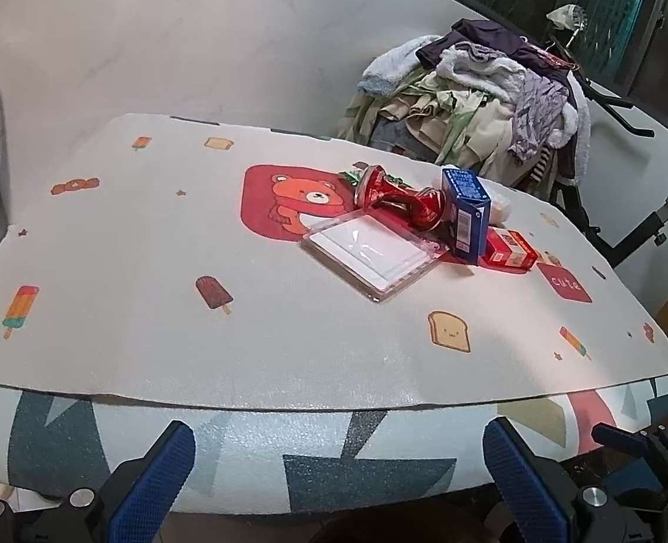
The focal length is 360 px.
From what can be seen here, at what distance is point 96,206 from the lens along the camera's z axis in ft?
1.029

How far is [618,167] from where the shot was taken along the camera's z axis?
3.907 feet

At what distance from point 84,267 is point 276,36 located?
1064 mm

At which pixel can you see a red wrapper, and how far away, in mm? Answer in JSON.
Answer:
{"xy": [398, 198], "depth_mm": 392}

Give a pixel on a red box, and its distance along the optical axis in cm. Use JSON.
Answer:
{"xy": [510, 251], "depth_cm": 42.2}

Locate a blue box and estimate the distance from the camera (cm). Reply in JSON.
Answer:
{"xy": [467, 214], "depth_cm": 37.1}

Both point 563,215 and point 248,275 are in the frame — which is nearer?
point 248,275

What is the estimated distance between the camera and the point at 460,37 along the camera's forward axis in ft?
3.207

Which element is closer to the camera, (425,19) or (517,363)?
(517,363)

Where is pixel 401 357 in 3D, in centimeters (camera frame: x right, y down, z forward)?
(5.2, 6.5, 27.0)

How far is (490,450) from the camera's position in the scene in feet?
0.342

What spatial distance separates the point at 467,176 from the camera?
415 mm

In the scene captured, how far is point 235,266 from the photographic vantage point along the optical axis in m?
0.299

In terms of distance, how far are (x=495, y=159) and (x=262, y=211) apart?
758 mm

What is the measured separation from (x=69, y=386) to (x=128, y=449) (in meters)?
0.058

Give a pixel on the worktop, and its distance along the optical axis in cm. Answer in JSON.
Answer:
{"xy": [280, 339], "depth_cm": 25.3}

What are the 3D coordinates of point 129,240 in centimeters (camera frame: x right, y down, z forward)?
(-18.3, -3.2, 28.8)

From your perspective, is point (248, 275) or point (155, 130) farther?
point (155, 130)

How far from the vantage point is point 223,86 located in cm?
104.4

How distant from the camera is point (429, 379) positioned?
259 mm

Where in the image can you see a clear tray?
(374, 251)

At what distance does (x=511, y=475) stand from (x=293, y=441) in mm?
144
